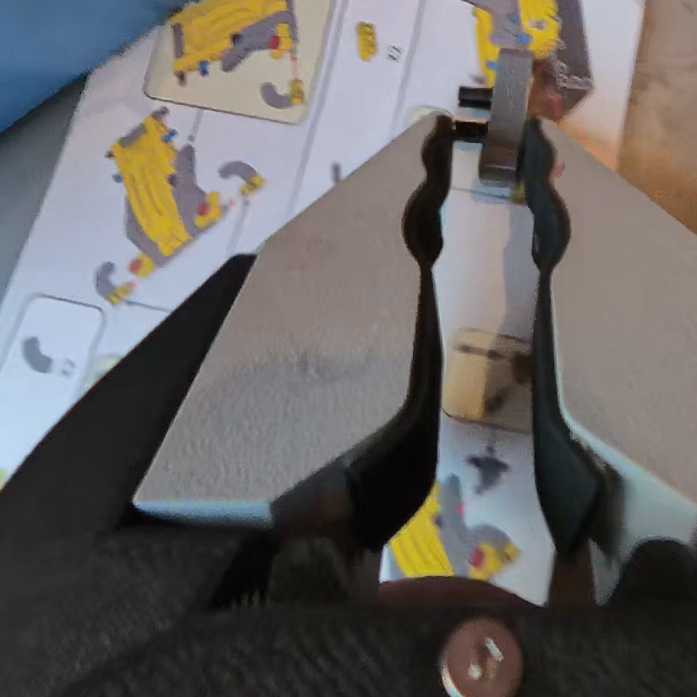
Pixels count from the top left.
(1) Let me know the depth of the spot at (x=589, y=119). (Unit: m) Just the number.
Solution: 0.139
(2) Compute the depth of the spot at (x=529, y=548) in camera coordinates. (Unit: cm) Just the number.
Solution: 14.3
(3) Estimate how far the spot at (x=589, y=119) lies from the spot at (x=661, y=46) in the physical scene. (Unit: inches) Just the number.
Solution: 1.0
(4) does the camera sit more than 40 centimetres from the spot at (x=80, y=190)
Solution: No.
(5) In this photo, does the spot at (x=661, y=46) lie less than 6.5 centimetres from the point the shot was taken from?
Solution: No.
